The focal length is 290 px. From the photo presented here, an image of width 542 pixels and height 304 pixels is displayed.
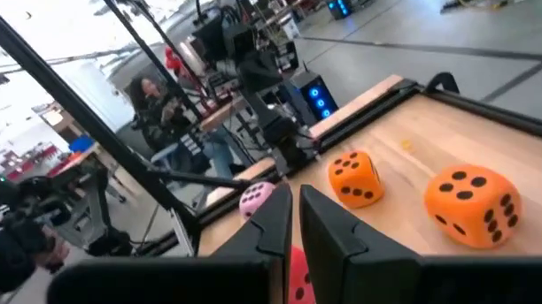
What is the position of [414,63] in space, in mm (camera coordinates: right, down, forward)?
(1419, -883, 2830)

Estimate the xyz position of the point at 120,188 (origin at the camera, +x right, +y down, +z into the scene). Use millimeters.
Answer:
(-2531, 615, 4814)

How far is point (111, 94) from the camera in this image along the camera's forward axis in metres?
4.450

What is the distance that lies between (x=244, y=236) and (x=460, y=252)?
427 mm

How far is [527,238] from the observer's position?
1.160 feet

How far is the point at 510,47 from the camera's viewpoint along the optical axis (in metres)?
2.140

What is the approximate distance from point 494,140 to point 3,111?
540.2cm

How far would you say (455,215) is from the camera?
35.7 centimetres

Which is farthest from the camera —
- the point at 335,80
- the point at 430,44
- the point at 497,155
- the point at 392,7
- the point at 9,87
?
the point at 392,7

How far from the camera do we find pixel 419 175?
1.745 feet

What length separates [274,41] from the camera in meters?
0.534

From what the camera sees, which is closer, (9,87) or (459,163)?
(459,163)

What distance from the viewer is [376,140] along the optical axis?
695 mm

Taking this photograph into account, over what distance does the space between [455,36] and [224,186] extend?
304.1 cm

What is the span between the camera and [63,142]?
14.583 feet

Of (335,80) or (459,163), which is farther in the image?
(335,80)

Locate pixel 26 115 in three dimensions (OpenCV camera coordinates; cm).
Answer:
(-357.5, -53.6, 415.8)

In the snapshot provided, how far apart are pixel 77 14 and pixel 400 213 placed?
5.146 m

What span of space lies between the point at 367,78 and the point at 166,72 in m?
2.159

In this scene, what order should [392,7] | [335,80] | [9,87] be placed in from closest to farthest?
1. [335,80]
2. [9,87]
3. [392,7]

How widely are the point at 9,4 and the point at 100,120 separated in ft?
15.616

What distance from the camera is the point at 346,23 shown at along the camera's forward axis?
5272 millimetres

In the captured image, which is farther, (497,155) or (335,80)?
(335,80)
